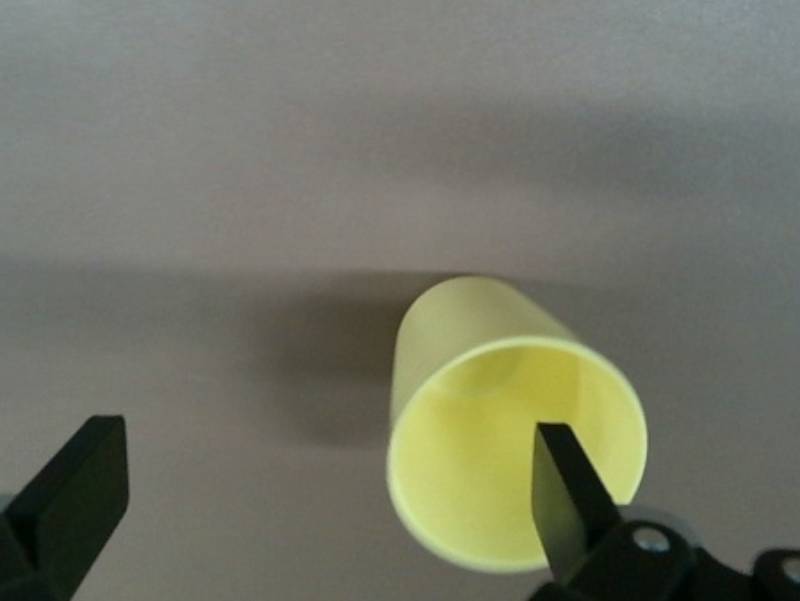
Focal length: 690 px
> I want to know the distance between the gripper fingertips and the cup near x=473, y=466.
About 9.5 centimeters from the cup near x=473, y=466.
